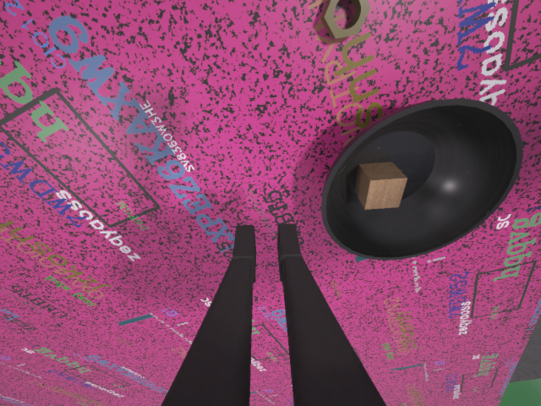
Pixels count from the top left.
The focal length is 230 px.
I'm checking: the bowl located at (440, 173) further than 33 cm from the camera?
no
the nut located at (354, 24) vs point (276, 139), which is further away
point (276, 139)
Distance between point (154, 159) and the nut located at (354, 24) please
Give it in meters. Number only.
0.146
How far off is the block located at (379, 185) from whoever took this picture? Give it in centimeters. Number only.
15.0
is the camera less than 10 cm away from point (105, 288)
no
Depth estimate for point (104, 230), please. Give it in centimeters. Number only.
20.6
